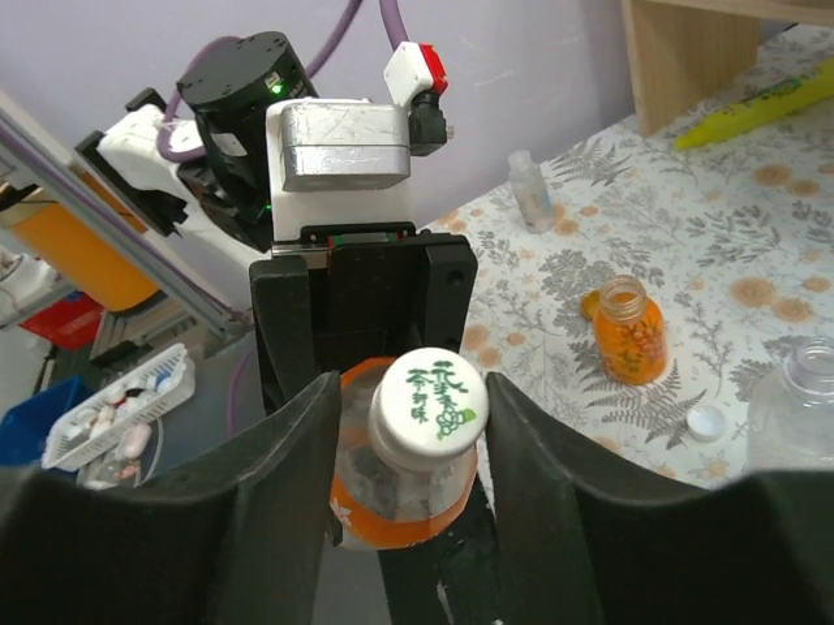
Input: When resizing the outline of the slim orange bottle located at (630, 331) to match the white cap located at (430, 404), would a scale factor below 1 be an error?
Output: no
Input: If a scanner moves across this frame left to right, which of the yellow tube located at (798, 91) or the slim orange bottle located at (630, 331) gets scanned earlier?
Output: the slim orange bottle
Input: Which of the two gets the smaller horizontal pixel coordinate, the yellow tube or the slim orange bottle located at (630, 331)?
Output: the slim orange bottle
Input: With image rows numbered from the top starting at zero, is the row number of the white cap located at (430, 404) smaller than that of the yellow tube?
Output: no
